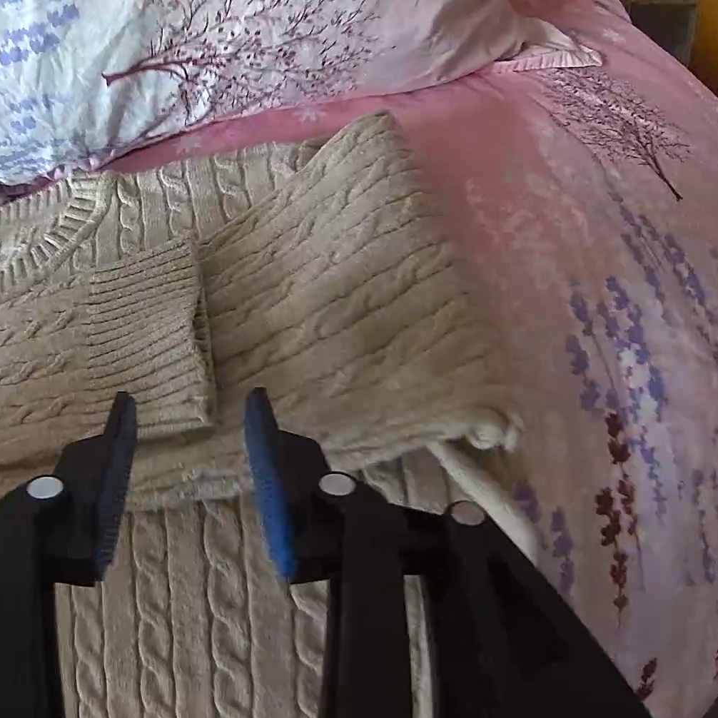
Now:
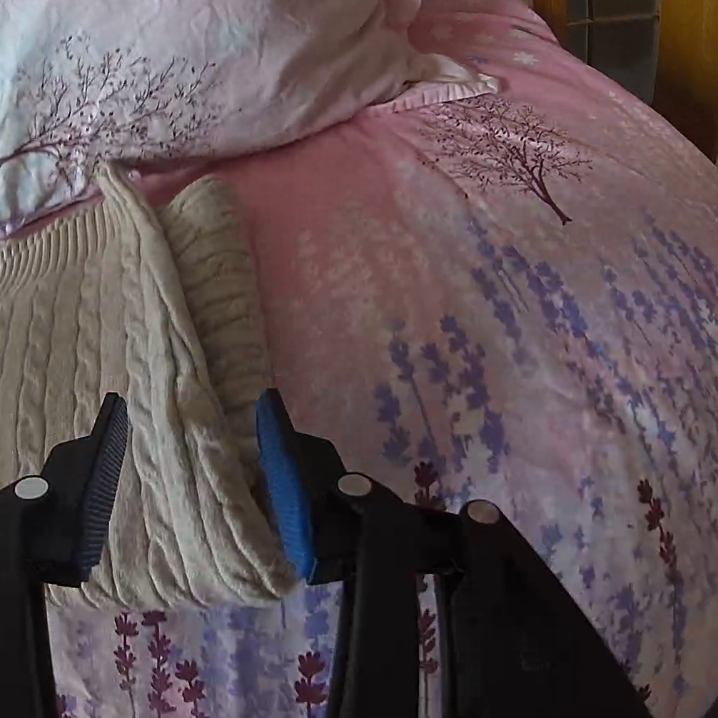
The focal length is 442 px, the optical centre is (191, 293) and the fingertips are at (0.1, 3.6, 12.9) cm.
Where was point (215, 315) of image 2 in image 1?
[426, 261]
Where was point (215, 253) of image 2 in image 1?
[411, 192]
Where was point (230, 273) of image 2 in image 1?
[431, 216]
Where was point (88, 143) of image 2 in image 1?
[224, 63]
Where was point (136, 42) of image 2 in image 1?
out of view
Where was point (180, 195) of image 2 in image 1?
[350, 128]
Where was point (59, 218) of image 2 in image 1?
[169, 151]
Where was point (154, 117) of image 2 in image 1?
[305, 42]
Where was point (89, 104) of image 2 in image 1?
[232, 20]
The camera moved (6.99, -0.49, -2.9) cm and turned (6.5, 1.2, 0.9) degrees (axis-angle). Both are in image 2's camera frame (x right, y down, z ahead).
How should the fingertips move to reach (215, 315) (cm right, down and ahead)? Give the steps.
In image 1: (426, 261)
Lens distortion: too large to triangulate
Depth by eye ~ 16.5 cm
Right of the camera = (x - centre x) * depth / focal length = (215 - 191) * 16.5 / 442 = 0.9 cm
Down from the camera = (y - centre y) * depth / focal length = (315 - 293) * 16.5 / 442 = 0.8 cm
Offset = (right, down, depth) - fingertips = (0.9, 0.8, 16.5) - (0.1, 3.6, 12.9) = (0.8, -2.8, 3.6) cm
Between the fingers? no
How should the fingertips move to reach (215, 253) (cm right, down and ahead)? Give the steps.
In image 1: (411, 192)
Lens distortion: too large to triangulate
Depth by eye ~ 18.2 cm
Right of the camera = (x - centre x) * depth / focal length = (215 - 191) * 18.2 / 442 = 1.0 cm
Down from the camera = (y - centre y) * depth / focal length = (253 - 293) * 18.2 / 442 = -1.6 cm
Offset = (right, down, depth) - fingertips = (1.0, -1.6, 18.2) - (0.1, 3.6, 12.9) = (0.9, -5.2, 5.3) cm
Between the fingers? no
